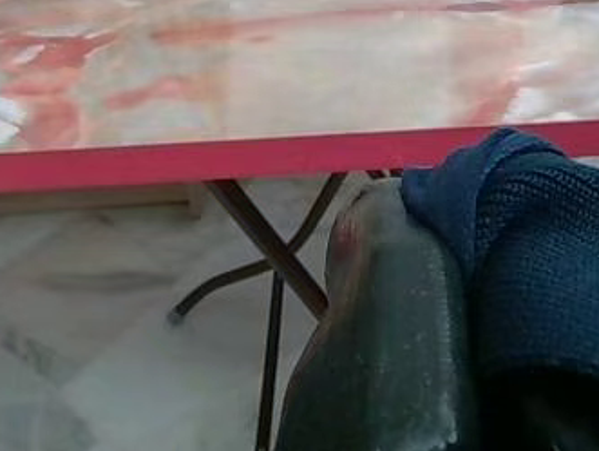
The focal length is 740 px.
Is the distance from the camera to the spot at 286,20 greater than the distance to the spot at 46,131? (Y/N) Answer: Y
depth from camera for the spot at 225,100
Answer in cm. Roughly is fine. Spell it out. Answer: Thirty-four centimetres
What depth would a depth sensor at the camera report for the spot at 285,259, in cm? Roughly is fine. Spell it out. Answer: Sixty-seven centimetres
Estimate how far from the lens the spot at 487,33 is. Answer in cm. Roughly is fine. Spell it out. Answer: Thirty-seven centimetres
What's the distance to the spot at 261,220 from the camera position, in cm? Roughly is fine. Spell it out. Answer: Sixty-five centimetres
